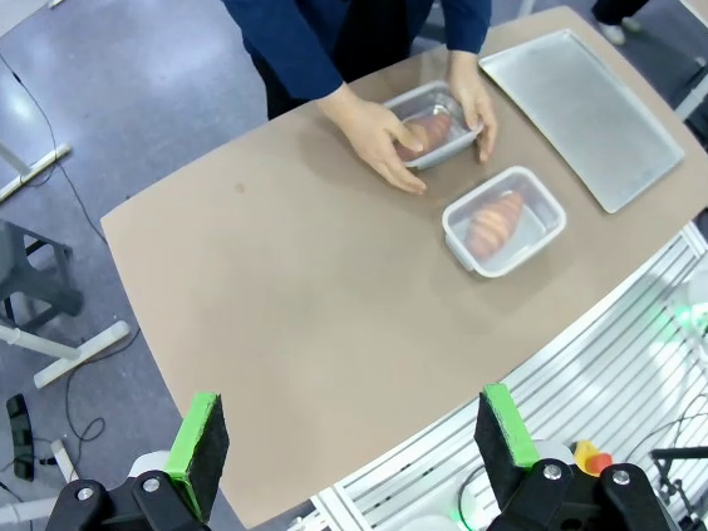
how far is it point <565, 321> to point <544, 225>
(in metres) 0.169
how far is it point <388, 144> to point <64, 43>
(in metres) 2.575
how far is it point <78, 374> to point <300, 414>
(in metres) 1.322
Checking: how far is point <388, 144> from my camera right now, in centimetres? 69.0
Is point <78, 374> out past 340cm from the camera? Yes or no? No
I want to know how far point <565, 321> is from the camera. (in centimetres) 69.0
